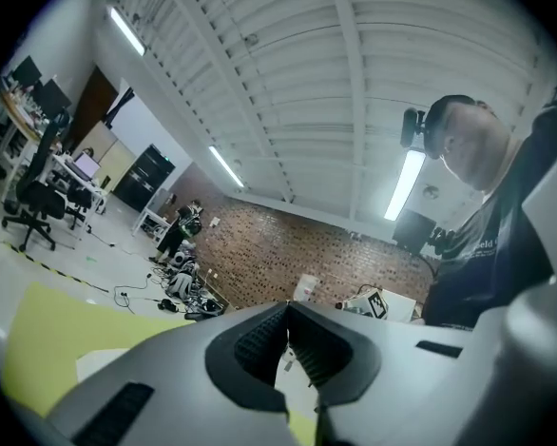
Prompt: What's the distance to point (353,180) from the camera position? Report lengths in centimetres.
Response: around 188.6 cm

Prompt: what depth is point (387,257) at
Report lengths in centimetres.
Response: around 206.1 cm

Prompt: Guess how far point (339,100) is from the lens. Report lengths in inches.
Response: around 48.3 in

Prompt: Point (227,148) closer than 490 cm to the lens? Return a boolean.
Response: true

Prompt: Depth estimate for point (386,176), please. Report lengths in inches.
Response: around 66.5 in

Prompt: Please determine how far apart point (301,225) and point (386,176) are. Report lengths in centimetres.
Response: around 181.6 cm

